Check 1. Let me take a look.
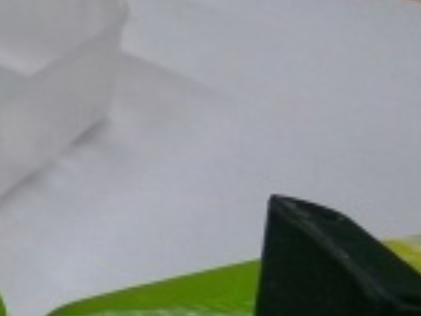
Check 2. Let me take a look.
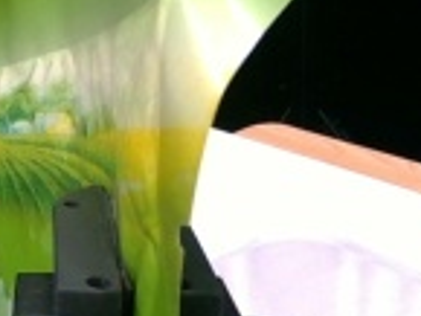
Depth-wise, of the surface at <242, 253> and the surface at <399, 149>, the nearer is the surface at <242, 253>.
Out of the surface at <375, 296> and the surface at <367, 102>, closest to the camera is the surface at <375, 296>.
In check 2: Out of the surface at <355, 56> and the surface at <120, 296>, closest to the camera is the surface at <120, 296>.
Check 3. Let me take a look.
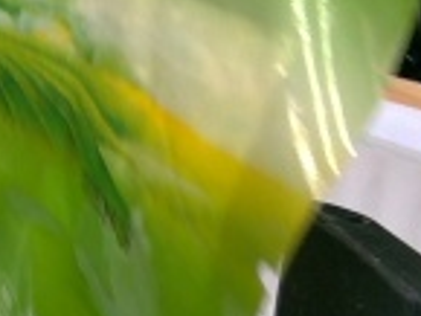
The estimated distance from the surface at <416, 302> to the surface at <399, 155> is 13 centimeters.
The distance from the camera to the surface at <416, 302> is 8 centimeters.
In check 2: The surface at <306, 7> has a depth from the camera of 146 centimeters.
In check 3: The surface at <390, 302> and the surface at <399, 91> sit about 41 centimeters from each other.
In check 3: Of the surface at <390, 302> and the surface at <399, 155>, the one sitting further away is the surface at <399, 155>.
